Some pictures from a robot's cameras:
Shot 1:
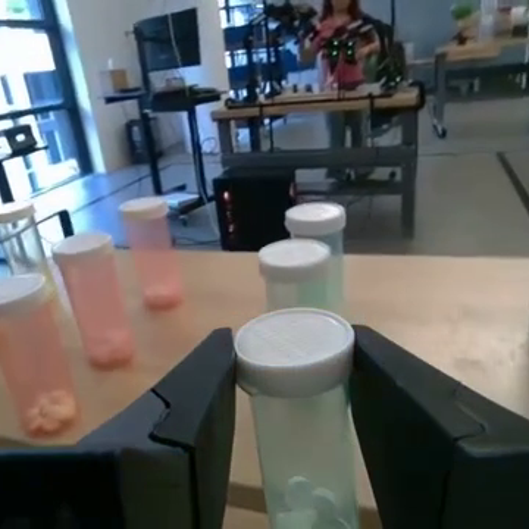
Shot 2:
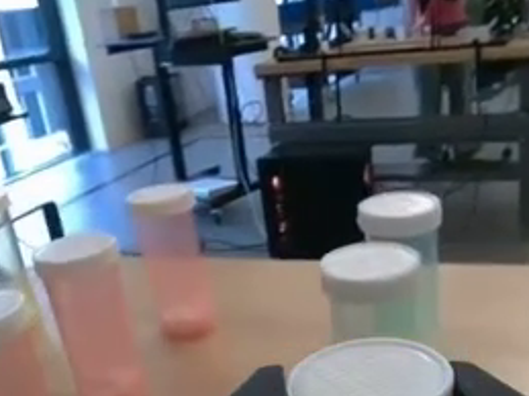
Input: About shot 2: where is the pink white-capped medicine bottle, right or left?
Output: Left.
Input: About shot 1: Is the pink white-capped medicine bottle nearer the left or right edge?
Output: Left.
